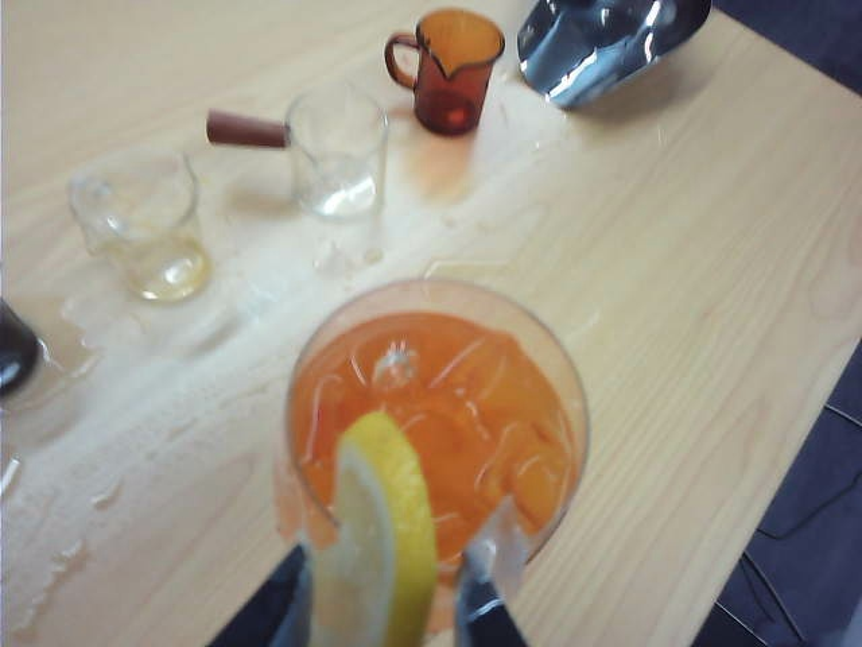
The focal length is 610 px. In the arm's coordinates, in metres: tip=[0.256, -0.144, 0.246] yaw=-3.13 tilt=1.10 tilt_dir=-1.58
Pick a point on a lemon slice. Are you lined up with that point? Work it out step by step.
Lemon slice: at (375, 576)
Where the gripper would land if lowered vertically: (382, 570)
Error right in the image ≈ -0.001 m
Error up in the image ≈ -0.001 m
Image right, in the arm's axes = (cos(yaw), sin(yaw)) = (cos(-3.13), sin(-3.13)) = (-1.000, -0.012)
Image up, in the arm's axes = (-sin(yaw), cos(yaw)) = (0.012, -1.000)
Move = error right × image right + error up × image up = -0.001 × (-1.000, -0.012) + (-0.001) × (0.012, -1.000) = (0.001, 0.001) m
Target = tip + move = (0.256, -0.144) + (0.001, 0.001) = (0.257, -0.143) m
Distance to move = √(0.001² + 0.001²) = 0.001 m
Lined up (within 0.02 m)? 0.001 < 0.02, so yes
